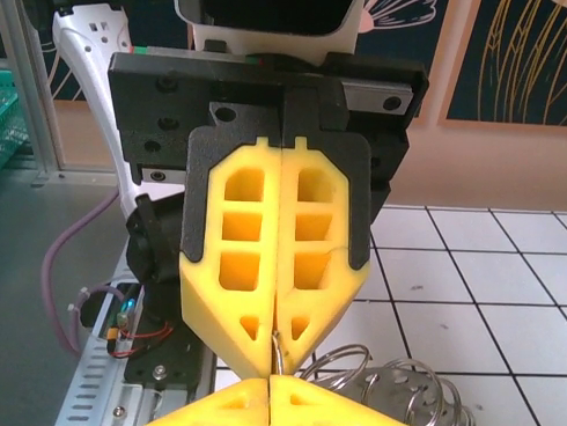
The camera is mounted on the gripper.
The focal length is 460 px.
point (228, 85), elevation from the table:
330 mm
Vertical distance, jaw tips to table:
294 mm
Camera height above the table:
377 mm
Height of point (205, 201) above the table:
310 mm
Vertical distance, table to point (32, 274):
0 mm
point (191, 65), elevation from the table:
335 mm
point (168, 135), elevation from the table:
312 mm
